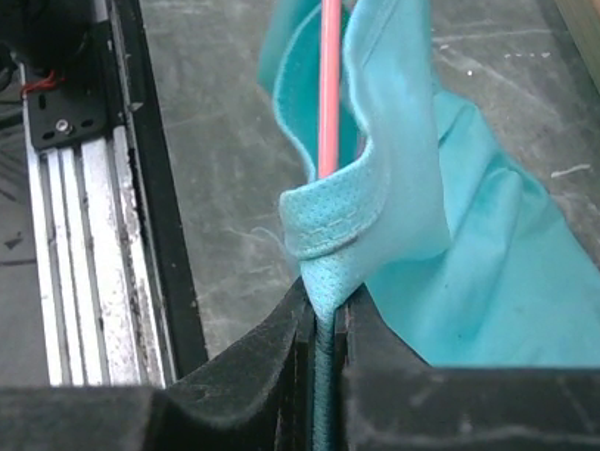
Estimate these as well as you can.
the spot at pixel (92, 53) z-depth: 0.535 meters
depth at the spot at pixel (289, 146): 0.478 meters
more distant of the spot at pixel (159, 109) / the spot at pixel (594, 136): the spot at pixel (159, 109)
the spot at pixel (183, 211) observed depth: 0.481 meters
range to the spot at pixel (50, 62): 0.518 meters
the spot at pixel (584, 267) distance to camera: 0.379 meters
